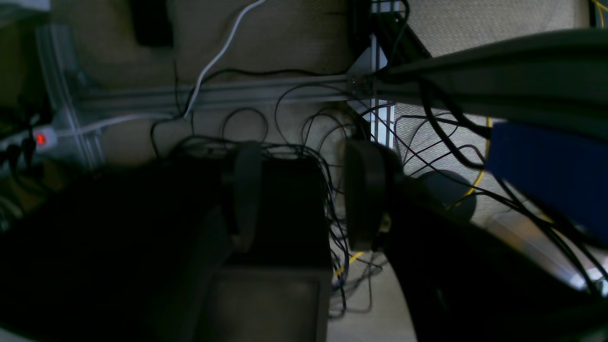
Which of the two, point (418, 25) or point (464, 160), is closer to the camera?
point (464, 160)

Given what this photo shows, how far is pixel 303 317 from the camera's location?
314 mm

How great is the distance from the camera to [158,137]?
29.39 inches

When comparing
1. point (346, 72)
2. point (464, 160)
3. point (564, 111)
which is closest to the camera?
point (564, 111)

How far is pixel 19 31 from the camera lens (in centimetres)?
62.7

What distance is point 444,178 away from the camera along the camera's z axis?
758 millimetres

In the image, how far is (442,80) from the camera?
29.6 centimetres

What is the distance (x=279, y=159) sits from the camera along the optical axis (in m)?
0.729

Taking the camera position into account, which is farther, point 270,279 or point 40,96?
point 40,96

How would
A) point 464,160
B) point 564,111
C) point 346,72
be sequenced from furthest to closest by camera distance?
point 346,72 → point 464,160 → point 564,111

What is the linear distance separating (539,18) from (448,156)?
0.399 meters

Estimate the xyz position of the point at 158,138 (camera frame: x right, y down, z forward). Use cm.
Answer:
(-43.8, -10.2, 74.7)

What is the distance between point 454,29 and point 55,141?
1103mm

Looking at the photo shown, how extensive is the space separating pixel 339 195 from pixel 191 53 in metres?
0.564

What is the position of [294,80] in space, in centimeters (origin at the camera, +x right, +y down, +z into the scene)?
(-3.7, -23.3, 64.8)

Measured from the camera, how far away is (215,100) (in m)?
0.667

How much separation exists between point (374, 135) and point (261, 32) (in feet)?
1.278

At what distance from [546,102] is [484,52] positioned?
8.2cm

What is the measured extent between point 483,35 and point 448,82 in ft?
1.768

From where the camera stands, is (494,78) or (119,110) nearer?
(494,78)

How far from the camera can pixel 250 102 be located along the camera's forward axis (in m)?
0.666

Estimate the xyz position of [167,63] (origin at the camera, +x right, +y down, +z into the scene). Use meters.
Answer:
(-0.377, -0.291, 0.683)

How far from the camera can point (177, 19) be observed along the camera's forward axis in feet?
2.133
